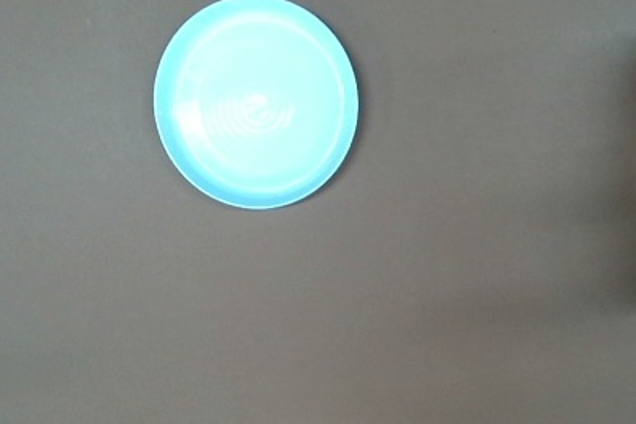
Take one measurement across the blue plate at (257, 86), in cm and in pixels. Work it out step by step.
True size ≈ 18.4 cm
Edges: (154, 102), (357, 102)
Apparent size = 357 - 154 = 203 px
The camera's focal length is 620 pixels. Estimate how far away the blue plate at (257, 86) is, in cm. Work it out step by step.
Distance = focal length · true size / apparent size = 620 · 18.4 / 203 = 56.2 cm
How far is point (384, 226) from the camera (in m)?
0.588
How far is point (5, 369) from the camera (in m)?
0.632
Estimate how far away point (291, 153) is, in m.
0.571
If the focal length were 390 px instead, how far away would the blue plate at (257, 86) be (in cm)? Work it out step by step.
Distance = focal length · true size / apparent size = 390 · 18.4 / 203 = 35.3 cm
